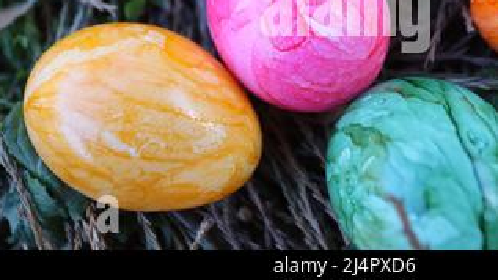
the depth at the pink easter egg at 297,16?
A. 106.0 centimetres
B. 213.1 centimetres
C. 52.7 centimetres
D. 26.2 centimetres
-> D
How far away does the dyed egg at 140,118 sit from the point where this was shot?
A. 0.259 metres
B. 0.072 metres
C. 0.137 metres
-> A
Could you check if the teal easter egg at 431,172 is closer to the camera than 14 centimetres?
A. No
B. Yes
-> A
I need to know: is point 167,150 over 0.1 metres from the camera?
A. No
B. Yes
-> B
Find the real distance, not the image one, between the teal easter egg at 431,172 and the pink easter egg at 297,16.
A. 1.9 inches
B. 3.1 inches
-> A
